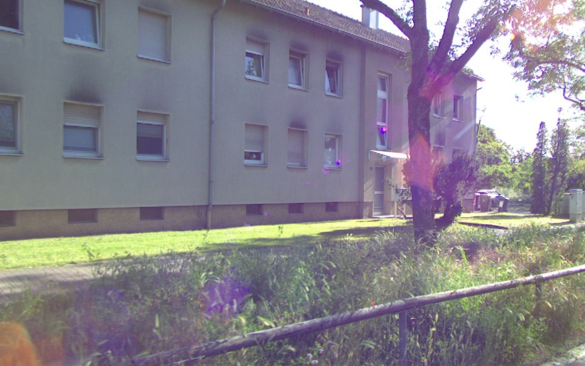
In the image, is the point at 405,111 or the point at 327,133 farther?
the point at 405,111

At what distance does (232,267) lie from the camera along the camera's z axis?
23.1 feet

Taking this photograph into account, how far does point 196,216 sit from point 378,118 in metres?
9.58

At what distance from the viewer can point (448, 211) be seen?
1801 cm

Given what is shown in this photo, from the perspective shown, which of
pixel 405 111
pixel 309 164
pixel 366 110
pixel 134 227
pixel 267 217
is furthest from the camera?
pixel 405 111

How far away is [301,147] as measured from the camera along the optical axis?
1907 centimetres

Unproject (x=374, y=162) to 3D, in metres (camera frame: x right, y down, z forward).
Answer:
(3.44, -0.80, 21.54)

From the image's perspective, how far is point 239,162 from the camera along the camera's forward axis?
1673cm

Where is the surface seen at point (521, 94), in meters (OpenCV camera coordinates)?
(9.59, -3.56, 21.70)

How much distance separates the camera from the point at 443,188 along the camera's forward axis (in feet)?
62.7

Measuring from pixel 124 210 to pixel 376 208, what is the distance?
460 inches

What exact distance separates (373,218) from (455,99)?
13.3m

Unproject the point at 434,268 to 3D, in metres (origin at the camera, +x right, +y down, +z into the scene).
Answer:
(1.87, 1.07, 6.72)

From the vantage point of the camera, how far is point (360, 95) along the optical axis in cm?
2120

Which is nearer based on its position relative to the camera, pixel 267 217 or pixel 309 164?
pixel 267 217

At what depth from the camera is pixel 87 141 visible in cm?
1355

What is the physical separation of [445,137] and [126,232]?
707 inches

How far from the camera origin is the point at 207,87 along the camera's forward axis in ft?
52.1

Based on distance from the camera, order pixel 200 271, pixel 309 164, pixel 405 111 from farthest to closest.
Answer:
pixel 405 111 → pixel 309 164 → pixel 200 271

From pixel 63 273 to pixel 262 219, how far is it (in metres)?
10.1

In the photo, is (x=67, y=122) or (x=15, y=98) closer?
(x=15, y=98)

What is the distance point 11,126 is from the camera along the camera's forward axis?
40.1ft

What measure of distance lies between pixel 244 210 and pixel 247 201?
0.32 metres
